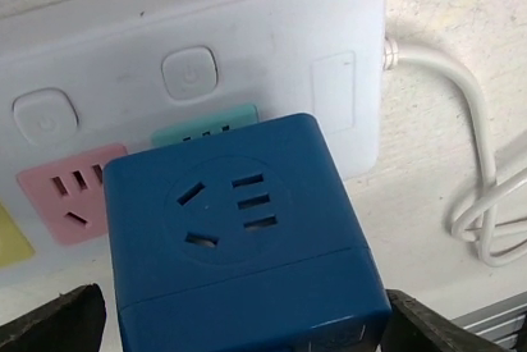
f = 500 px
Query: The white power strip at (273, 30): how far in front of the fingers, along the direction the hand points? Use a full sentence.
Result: Only counting the approach direction, the white power strip at (273, 30) is forward of the fingertip plane by 5.4 cm.
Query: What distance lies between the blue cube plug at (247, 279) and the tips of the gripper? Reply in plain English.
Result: Straight-line range from the fingertips to the blue cube plug at (247, 279): 3.5 cm.
